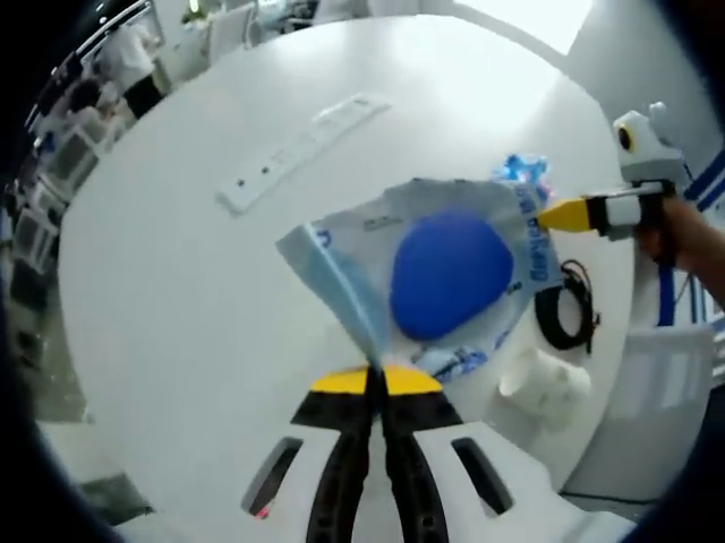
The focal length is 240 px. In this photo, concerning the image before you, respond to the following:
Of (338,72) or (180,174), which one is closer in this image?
(180,174)

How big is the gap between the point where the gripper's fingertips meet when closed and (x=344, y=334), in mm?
86

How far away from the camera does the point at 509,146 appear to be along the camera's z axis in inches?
12.73

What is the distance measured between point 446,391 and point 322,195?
0.237 meters

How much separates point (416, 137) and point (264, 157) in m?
0.209

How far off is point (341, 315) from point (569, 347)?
281 millimetres

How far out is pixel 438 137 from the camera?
30.7 cm

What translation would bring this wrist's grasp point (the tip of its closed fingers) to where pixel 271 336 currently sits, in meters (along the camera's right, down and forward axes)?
(-0.090, 0.013, 0.074)

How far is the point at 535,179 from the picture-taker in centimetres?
24.4

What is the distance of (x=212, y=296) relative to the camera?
0.204 meters

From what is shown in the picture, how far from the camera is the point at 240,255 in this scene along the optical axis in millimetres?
222

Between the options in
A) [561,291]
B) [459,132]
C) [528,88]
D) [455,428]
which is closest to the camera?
[455,428]

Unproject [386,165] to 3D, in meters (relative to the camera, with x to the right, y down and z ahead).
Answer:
(0.017, -0.123, 0.277)

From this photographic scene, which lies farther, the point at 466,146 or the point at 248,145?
the point at 466,146

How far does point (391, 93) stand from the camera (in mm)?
344

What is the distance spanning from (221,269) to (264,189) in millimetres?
105

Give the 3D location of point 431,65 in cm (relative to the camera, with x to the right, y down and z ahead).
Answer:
(13.9, -48.6, 41.8)

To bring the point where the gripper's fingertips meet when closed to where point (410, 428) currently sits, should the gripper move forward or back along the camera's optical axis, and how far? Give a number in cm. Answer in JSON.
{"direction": "back", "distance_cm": 6.4}

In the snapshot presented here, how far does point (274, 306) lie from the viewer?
8.20 inches

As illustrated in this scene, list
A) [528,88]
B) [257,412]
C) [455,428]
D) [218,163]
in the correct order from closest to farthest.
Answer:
1. [455,428]
2. [257,412]
3. [218,163]
4. [528,88]

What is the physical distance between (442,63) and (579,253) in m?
0.538

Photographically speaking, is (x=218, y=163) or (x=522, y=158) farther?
(x=522, y=158)

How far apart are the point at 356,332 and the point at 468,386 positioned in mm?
159

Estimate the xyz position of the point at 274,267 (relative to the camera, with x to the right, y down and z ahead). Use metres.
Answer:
(-0.096, 0.001, 0.221)

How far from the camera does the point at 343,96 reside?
329 mm

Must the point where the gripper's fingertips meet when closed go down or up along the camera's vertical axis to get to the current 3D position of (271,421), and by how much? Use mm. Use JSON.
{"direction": "down", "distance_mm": 89}

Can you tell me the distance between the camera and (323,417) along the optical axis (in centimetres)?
6.6
